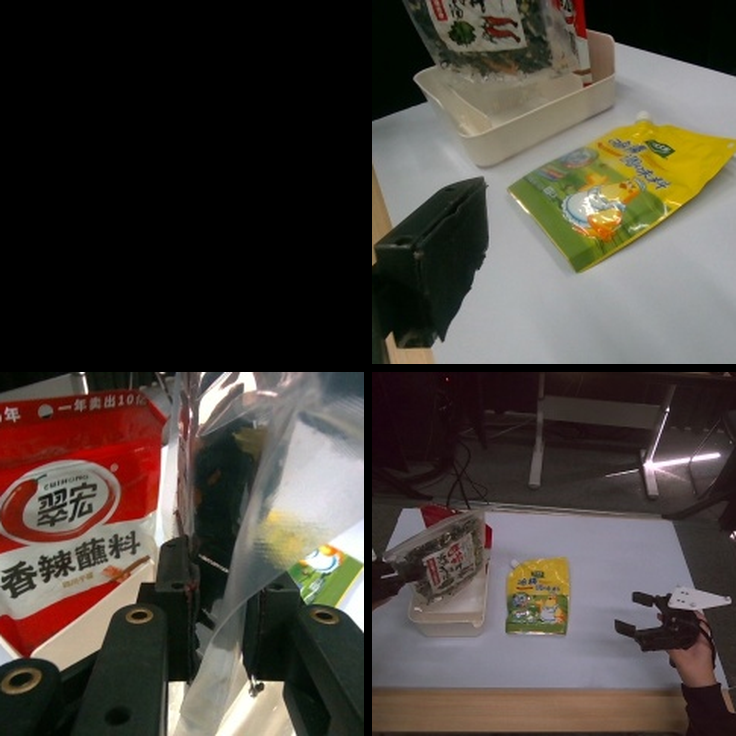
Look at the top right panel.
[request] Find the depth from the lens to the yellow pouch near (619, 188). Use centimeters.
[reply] 29.8 centimeters, roughly.
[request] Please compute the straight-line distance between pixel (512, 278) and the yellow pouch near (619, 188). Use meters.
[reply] About 0.121 meters apart.
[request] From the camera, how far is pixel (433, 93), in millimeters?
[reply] About 443 millimeters from the camera.
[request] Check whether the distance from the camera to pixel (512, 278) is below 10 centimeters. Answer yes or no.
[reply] No
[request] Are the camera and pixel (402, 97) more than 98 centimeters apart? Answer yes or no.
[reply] Yes
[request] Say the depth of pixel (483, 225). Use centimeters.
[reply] Roughly 9.4 centimeters.
